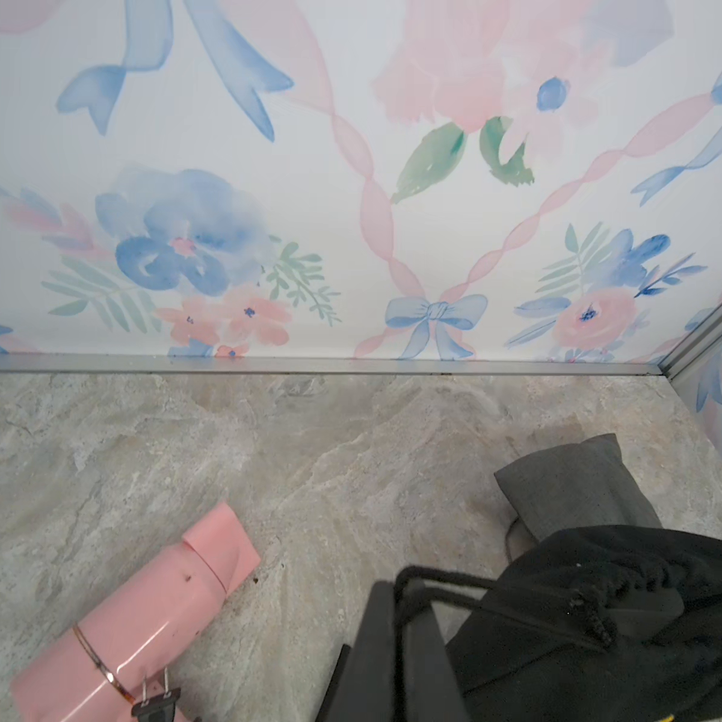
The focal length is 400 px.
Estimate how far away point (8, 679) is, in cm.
29.2
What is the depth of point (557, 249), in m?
0.512
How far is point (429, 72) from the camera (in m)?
0.339
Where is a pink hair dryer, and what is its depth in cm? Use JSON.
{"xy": [82, 683], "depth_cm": 25.5}
